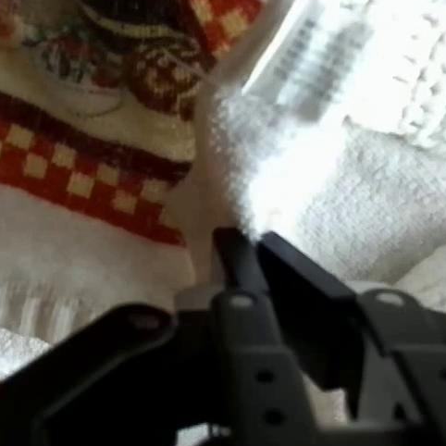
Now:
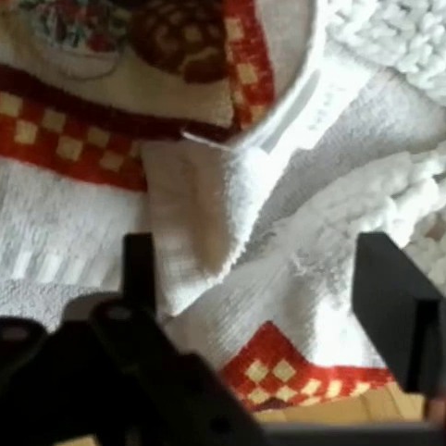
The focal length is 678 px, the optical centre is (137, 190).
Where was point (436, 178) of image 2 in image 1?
out of view
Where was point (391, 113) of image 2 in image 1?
out of view
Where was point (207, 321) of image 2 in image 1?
out of view
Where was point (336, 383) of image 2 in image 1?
out of view
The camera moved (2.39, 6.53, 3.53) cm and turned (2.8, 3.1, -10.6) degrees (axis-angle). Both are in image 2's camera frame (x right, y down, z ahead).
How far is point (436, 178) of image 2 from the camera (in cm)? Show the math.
In image 1: out of view, so can't triangulate
Depth by eye ≈ 22.5 cm
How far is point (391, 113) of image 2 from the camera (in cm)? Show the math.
In image 1: out of view, so can't triangulate
Depth by eye ≈ 22.8 cm
